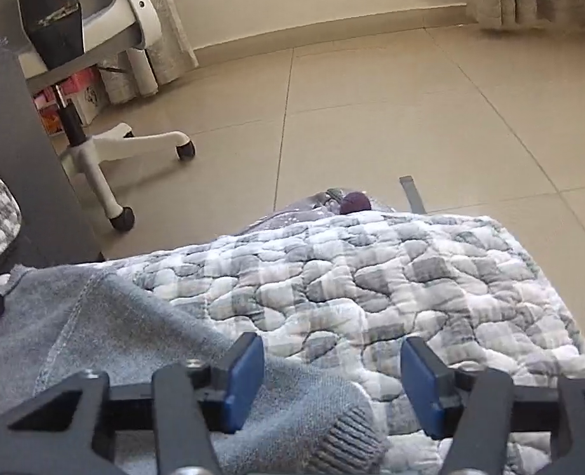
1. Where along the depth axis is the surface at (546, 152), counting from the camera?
~97.9 cm.
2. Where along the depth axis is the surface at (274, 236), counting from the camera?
~28.1 cm.
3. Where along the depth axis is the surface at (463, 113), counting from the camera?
~119.8 cm.
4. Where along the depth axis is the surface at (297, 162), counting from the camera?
~116.2 cm.
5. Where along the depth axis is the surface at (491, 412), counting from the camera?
~7.2 cm.
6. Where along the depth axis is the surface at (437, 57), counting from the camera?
~155.8 cm.
